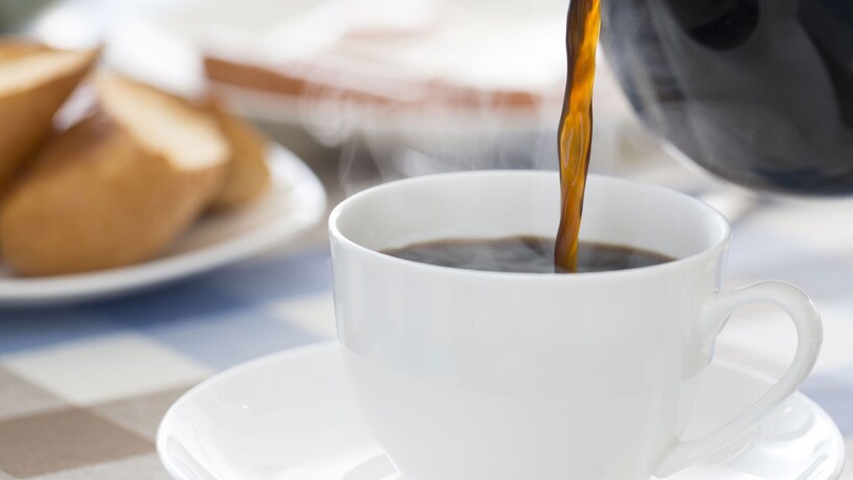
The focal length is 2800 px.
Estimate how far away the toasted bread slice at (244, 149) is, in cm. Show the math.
Endpoints: (217, 102), (221, 210)
Physical span ≈ 3.3 cm
Apparent span = √((221 − 217)² + (210 − 102)²) = 108 px
Distance from the camera = focal length × physical span ÷ apparent span = 2800 × 3.3 ÷ 108 = 85.6 cm
